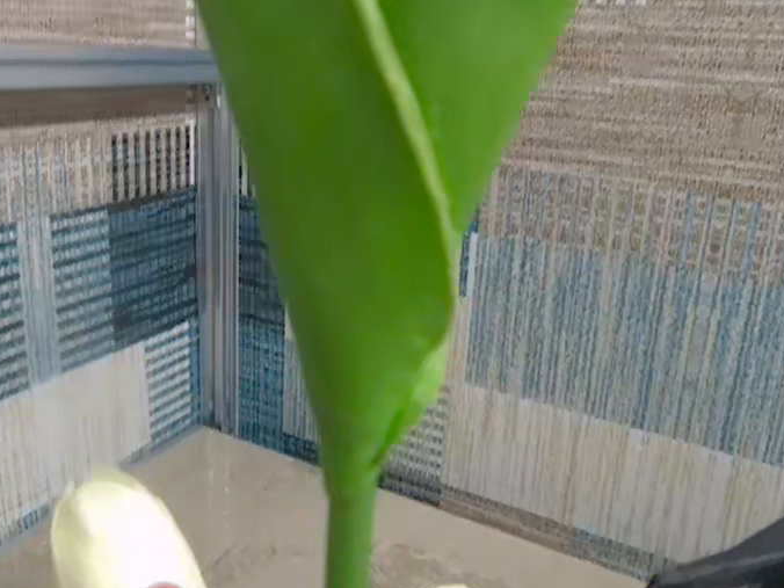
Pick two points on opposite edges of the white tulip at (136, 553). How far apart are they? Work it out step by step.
Actual size: about 2.6 cm
Edge pixels: (54, 578), (184, 539)
Size in the image = sqrt((184 - 54)^2 + (578 - 539)^2) = 136 px
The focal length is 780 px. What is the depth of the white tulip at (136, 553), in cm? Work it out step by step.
Distance from the camera = focal length * actual size / size in the image = 780 * 2.6 / 136 = 14.9 cm
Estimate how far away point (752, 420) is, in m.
0.65
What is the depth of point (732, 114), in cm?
60.1
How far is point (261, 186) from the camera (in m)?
0.07
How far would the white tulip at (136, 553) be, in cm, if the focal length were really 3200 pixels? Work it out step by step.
Distance from the camera = focal length * actual size / size in the image = 3200 * 2.6 / 136 = 61.2 cm
